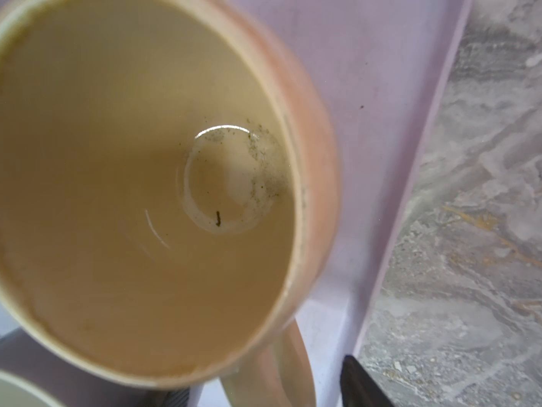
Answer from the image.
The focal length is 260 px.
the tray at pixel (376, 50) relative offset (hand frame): 0.051 meters to the right, 0.102 meters up and 0.075 meters forward
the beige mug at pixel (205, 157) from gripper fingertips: 0.095 meters
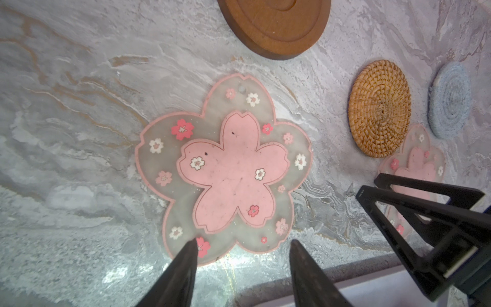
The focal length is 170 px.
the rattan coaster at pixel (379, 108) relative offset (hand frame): 0.161 meters to the right, 0.038 meters up and 0.141 meters forward
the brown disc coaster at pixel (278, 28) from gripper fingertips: 0.161 meters
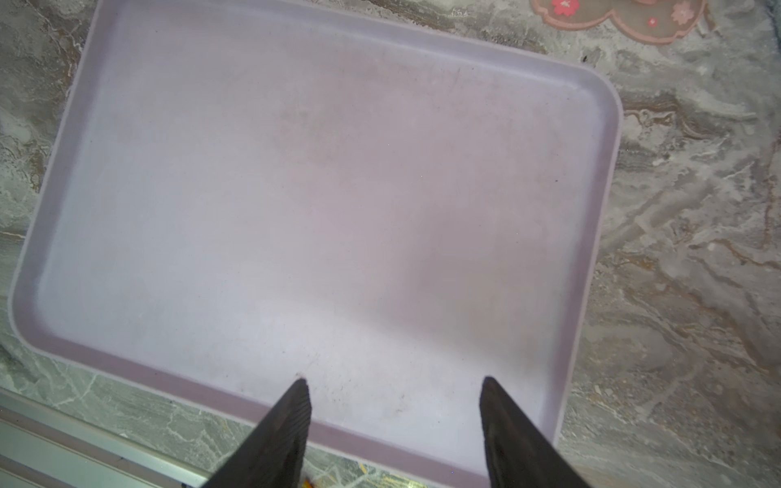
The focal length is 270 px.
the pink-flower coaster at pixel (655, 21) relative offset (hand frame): 0.185 meters to the right, 0.131 meters up and 0.176 meters forward
